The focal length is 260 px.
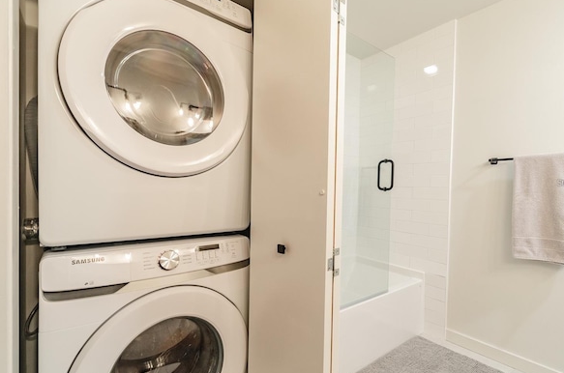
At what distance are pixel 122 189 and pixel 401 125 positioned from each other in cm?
211

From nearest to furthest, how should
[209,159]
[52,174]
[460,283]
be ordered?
[52,174], [209,159], [460,283]

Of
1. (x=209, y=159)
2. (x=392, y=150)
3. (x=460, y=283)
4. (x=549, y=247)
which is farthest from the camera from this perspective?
(x=392, y=150)

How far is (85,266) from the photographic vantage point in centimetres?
72

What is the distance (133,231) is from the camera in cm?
80

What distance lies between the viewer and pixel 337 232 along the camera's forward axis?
722 millimetres

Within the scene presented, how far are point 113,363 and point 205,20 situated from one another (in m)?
1.14

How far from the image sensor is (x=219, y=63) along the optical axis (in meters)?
0.93

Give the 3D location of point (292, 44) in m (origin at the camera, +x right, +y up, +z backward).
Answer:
(0.03, 0.45, -0.80)

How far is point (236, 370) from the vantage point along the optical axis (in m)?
0.97

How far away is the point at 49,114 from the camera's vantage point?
0.68m

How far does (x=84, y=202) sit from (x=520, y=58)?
2337 mm

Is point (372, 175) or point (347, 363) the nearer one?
point (347, 363)

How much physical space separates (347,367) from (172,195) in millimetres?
1375

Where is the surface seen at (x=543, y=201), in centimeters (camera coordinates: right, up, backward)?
(148, -8, -144)

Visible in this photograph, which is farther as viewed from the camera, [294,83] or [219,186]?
[219,186]

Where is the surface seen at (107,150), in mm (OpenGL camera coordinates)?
(-491, 103, -729)

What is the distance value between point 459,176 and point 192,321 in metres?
1.92

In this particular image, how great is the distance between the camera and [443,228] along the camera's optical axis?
6.24 ft

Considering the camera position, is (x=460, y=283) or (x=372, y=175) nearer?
(x=460, y=283)

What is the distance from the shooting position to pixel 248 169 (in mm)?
1015

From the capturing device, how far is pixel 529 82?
1.52 meters

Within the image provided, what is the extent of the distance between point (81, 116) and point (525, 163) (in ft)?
6.95
